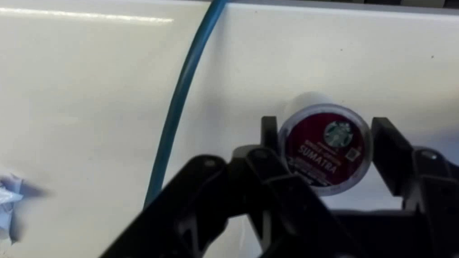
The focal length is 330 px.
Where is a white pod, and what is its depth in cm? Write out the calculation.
Pixel: (327, 147)
Endpoints: (292, 115), (363, 176)
Size in the image = sqrt((363 - 292)^2 + (176 - 115)^2) = 94 px
Real size: about 4.8 cm
Depth = focal length * real size / size in the image = 330 * 4.8 / 94 = 16.9 cm
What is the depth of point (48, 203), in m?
0.293
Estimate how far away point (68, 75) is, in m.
0.246
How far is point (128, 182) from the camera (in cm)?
28.0
